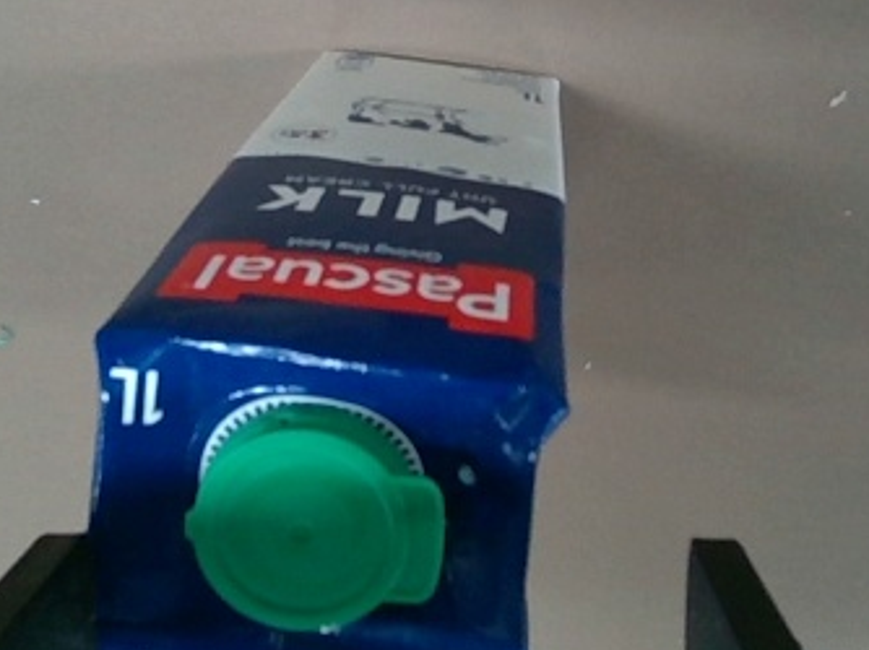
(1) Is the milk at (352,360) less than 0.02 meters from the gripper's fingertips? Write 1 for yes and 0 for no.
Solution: 0
